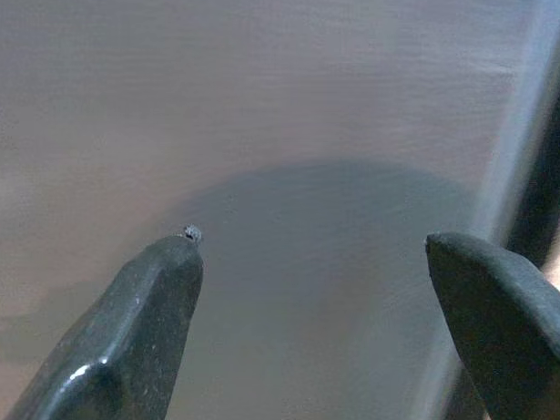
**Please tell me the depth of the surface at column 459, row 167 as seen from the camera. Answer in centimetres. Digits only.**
11.8

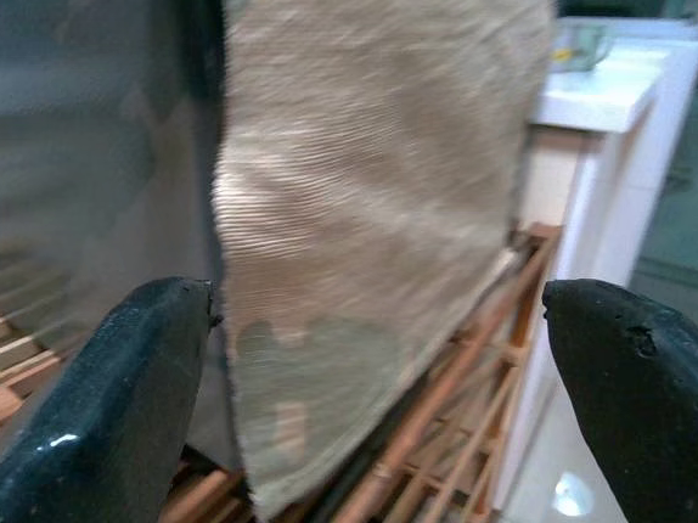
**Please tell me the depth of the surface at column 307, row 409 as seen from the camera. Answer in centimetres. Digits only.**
23.8

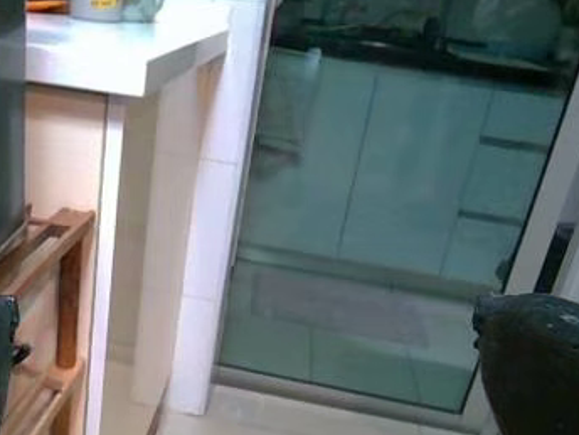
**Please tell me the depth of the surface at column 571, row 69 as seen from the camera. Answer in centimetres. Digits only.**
120.4

